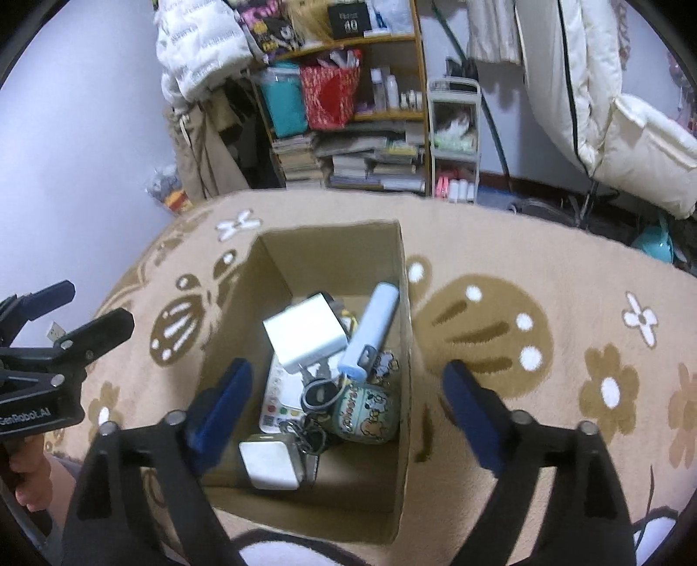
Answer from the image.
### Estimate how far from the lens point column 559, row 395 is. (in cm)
19.5 cm

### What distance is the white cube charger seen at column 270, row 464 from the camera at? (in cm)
18.5 cm

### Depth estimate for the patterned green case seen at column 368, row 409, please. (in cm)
21.1 cm

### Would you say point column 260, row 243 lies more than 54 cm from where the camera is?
nope

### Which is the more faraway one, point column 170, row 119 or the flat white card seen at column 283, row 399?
point column 170, row 119

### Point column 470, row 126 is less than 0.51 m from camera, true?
nope

